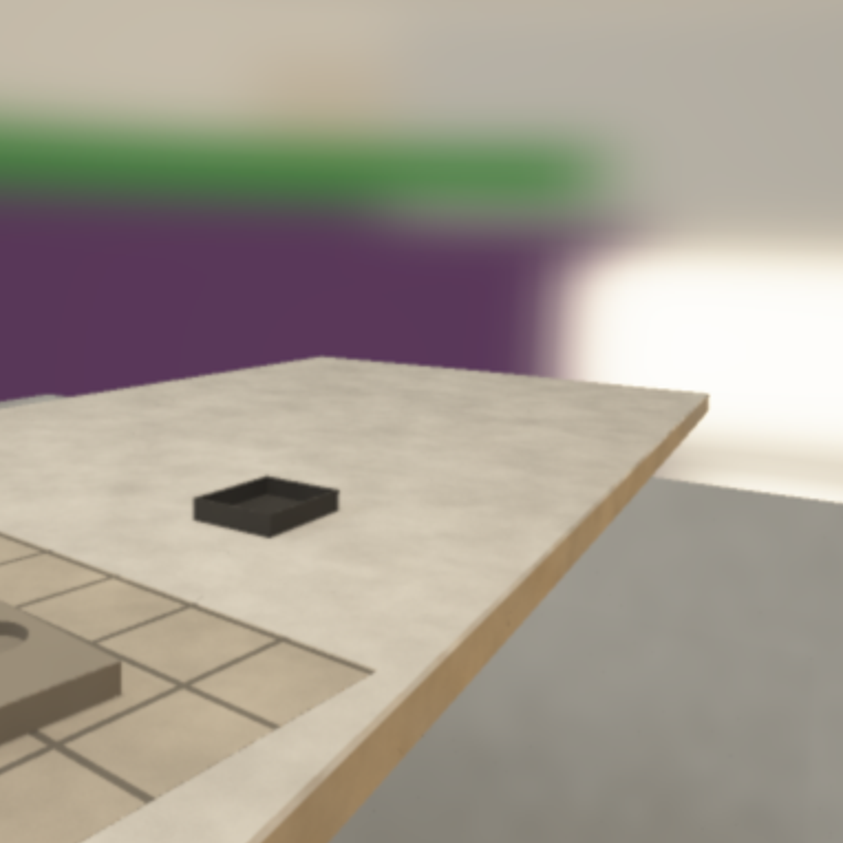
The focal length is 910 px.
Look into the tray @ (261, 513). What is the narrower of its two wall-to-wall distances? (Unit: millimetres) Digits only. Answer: 58
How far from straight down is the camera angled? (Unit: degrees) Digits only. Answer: 80
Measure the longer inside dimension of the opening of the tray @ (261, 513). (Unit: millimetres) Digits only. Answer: 74
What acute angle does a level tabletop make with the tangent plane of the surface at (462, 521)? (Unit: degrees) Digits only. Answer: 0
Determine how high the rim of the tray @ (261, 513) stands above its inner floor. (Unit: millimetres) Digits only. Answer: 13
